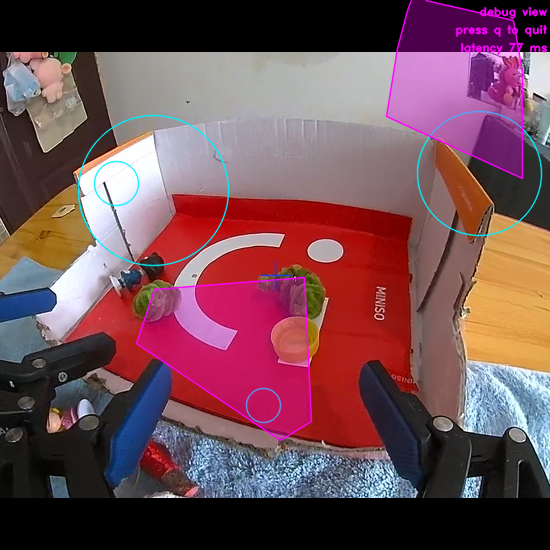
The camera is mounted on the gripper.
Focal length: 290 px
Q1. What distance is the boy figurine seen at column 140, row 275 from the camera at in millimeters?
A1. 237

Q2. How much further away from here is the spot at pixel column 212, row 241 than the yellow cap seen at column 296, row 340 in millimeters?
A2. 99

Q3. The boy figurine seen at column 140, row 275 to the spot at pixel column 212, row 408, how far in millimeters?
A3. 142

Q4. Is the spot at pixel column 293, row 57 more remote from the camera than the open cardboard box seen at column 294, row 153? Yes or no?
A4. yes

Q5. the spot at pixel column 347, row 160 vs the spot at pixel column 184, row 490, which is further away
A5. spot at pixel column 347, row 160

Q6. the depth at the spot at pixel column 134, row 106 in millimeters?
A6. 1204

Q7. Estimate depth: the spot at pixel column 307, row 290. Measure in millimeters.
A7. 190

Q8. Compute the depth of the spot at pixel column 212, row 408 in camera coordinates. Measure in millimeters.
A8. 152

